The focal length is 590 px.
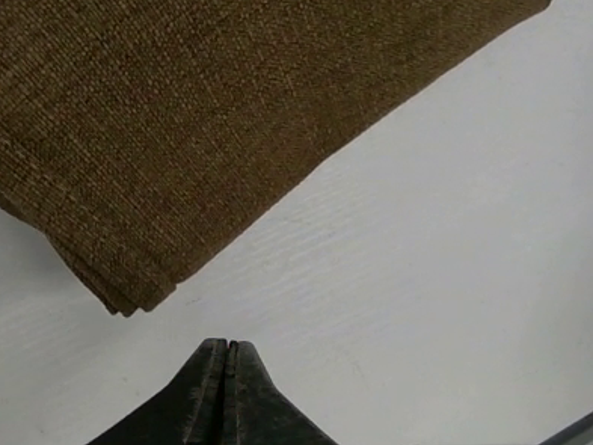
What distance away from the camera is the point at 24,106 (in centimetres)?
11.3

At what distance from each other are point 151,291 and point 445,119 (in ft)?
0.386

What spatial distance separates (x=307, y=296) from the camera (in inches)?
8.27

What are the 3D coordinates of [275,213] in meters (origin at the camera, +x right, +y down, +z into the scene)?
(-0.007, -0.003, 0.188)

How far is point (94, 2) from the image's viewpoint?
113 millimetres

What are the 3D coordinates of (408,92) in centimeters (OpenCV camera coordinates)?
(3.1, -3.6, 17.2)

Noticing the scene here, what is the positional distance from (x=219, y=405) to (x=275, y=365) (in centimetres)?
12.2

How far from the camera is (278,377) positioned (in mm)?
221

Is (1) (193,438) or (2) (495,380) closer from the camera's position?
(1) (193,438)

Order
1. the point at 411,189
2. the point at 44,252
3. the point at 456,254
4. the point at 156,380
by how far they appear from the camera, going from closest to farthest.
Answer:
the point at 44,252 < the point at 156,380 < the point at 411,189 < the point at 456,254

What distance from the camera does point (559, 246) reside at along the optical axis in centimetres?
27.4

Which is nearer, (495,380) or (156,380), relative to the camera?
(156,380)

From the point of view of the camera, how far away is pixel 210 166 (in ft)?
0.477

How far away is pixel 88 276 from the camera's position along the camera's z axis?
0.444ft

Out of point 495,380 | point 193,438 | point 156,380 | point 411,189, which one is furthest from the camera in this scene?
point 495,380

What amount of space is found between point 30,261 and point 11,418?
0.055 meters

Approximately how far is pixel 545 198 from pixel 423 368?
0.089m

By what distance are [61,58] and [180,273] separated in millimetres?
61

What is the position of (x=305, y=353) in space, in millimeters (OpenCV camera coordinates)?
(3, 50, 222)

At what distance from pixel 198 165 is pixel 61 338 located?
0.071m

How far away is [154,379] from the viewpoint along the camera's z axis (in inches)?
7.55

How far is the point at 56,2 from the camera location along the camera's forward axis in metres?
0.110

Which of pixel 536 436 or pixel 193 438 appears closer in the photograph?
pixel 193 438
